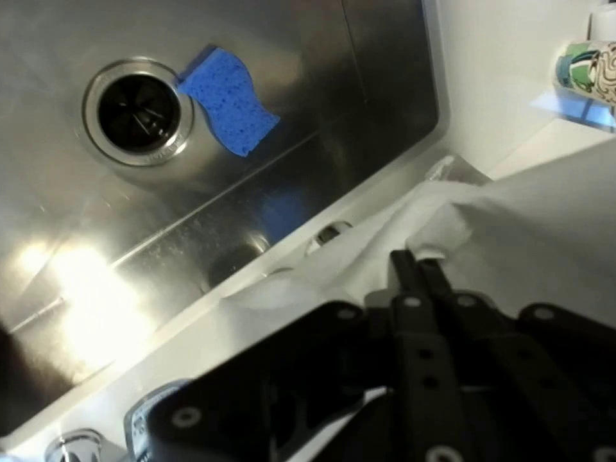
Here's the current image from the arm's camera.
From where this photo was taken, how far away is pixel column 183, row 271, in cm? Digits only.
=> 61.8
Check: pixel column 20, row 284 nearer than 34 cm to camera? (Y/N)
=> N
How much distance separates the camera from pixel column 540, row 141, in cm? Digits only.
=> 64.1
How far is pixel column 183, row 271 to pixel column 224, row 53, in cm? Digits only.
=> 27.4
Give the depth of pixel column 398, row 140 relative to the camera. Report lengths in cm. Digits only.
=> 72.4
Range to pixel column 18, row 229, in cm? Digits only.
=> 50.8
